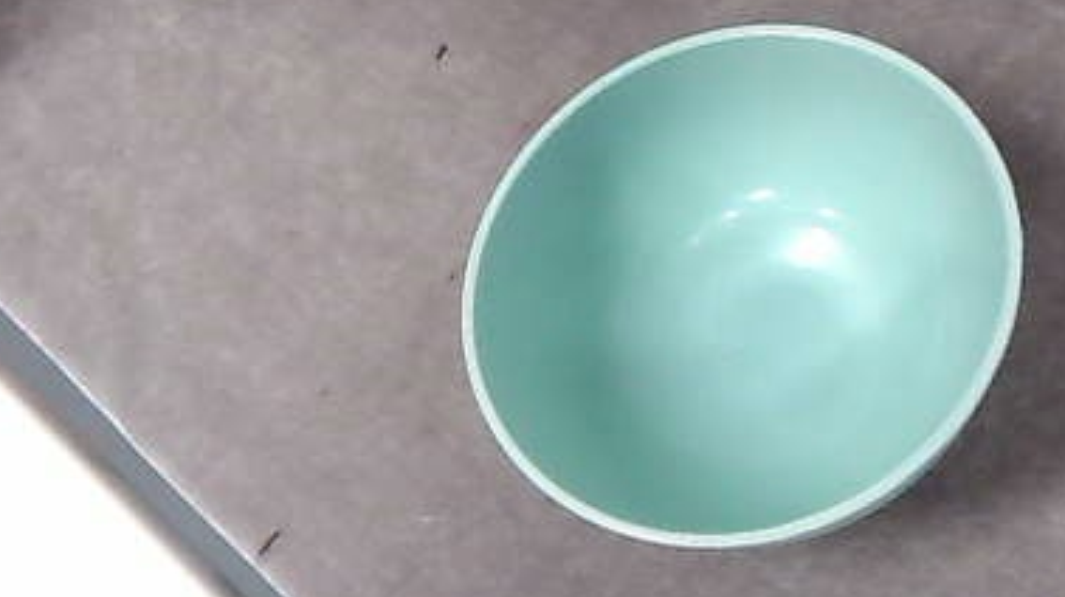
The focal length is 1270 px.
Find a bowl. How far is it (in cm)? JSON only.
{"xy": [742, 274], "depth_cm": 32.4}
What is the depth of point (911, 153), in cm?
28.0
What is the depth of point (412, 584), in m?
0.336
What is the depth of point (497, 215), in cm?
29.5
